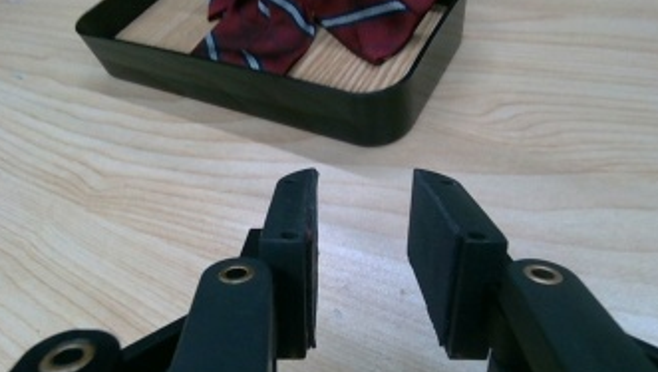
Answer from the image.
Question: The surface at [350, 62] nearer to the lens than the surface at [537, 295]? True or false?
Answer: false

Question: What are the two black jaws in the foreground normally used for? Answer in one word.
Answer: Gripping

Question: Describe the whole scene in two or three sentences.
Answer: A black gripper with two open jaws points across a pale wood-grain surface. Beyond it is a shallow dark tray with rounded corners and a wood-look base, holding a dark red piece of fabric with pale blue-grey stripes.

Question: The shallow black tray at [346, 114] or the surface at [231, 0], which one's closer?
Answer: shallow black tray at [346, 114]

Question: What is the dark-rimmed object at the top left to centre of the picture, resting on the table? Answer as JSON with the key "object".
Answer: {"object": "tray"}

